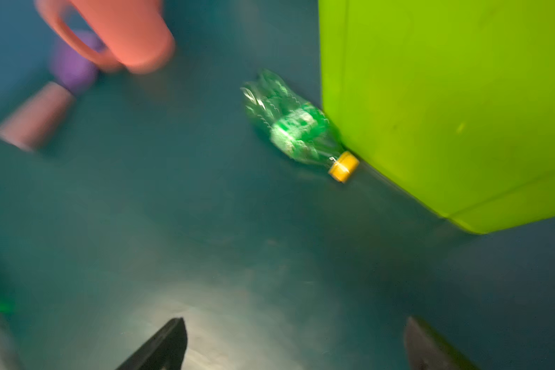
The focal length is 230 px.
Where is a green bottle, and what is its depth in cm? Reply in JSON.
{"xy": [296, 125], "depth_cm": 26.1}
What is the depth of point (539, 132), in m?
0.12
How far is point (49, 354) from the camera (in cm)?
24.2
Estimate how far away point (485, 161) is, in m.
0.16
